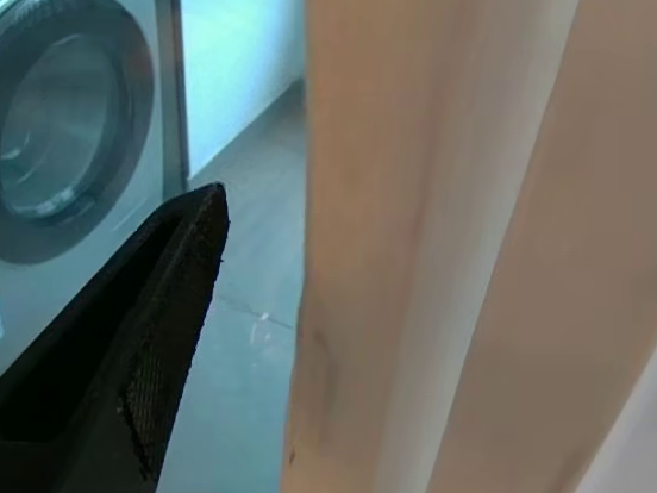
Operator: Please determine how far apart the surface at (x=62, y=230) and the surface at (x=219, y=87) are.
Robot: The surface at (x=62, y=230) and the surface at (x=219, y=87) are 20.0 in apart.
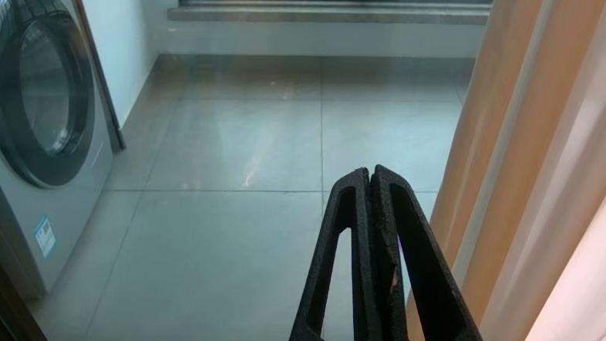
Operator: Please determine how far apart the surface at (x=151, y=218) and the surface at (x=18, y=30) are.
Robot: The surface at (x=151, y=218) and the surface at (x=18, y=30) are 24.3 in apart.
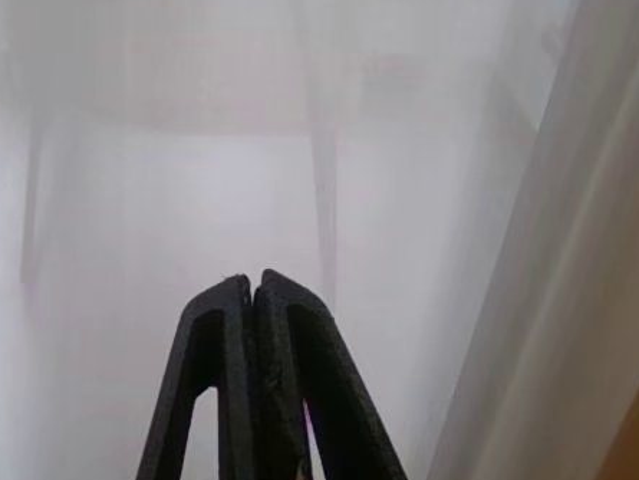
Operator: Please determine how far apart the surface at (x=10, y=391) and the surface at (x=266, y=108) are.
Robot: The surface at (x=10, y=391) and the surface at (x=266, y=108) are 14.1 in apart.
